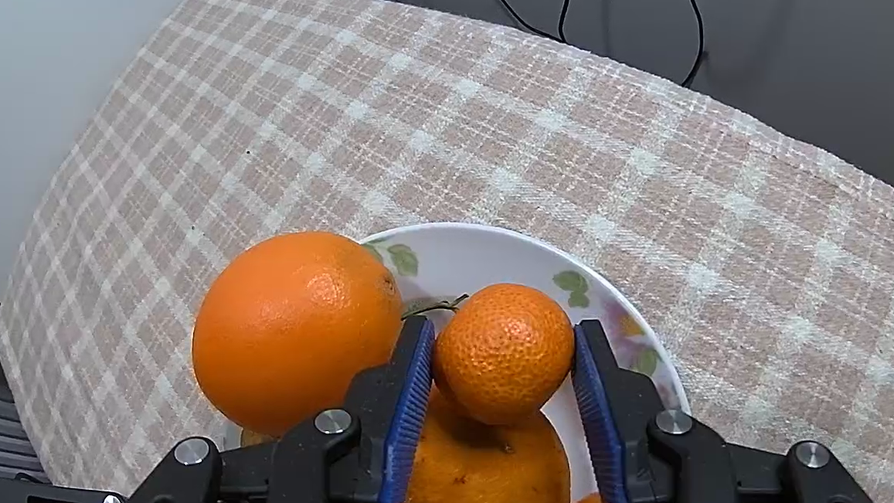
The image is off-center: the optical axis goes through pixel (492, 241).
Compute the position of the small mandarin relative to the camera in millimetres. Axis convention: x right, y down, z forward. (1, 32, 105)
